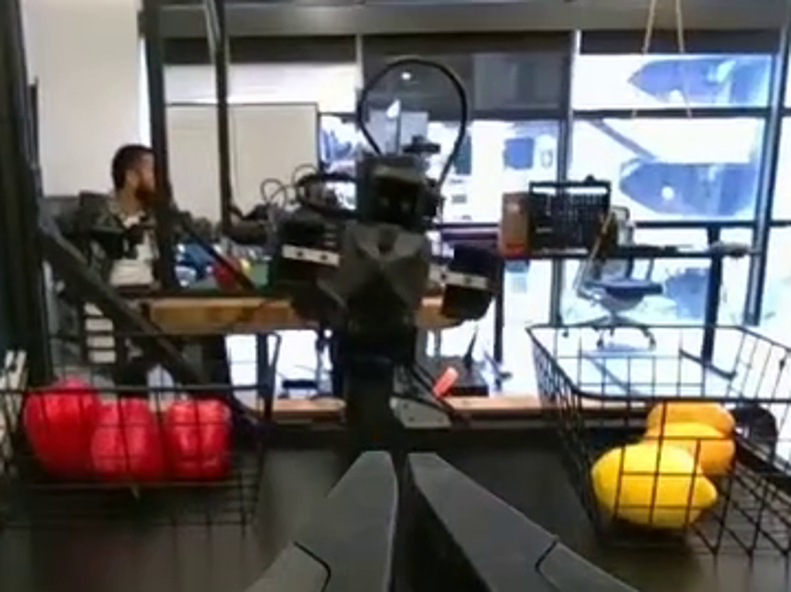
Does the smooth yellow-orange lemon near (653, 491) fit in 5 cm of space side to side?
[1] Yes
[2] No

[2]

